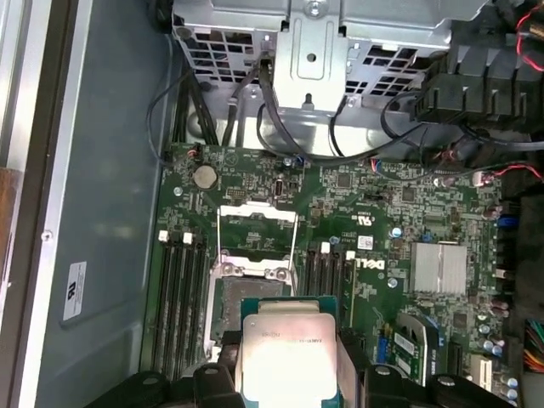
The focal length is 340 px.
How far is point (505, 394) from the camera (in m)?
0.280
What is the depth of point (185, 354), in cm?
28.6
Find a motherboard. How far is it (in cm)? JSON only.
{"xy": [256, 224], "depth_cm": 29.7}
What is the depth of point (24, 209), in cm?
14.7
